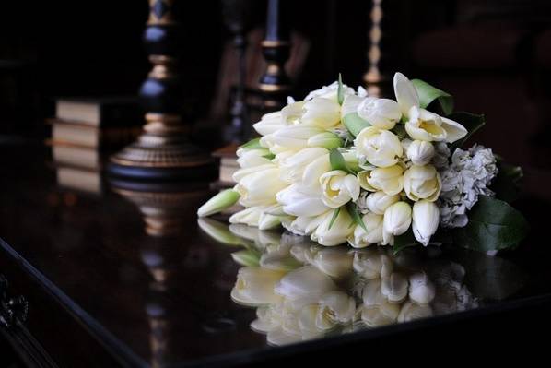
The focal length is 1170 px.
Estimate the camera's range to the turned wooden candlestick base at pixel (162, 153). 1.95 meters
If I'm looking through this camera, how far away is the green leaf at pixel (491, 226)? 1.31 meters
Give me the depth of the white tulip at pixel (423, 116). 1.27 meters
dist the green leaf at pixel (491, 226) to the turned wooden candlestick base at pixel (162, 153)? 0.78 meters
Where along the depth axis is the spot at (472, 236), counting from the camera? 1.32 meters
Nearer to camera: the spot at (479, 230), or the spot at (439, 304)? the spot at (439, 304)
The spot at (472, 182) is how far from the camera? 1.31 meters
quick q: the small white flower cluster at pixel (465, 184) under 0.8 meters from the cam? no
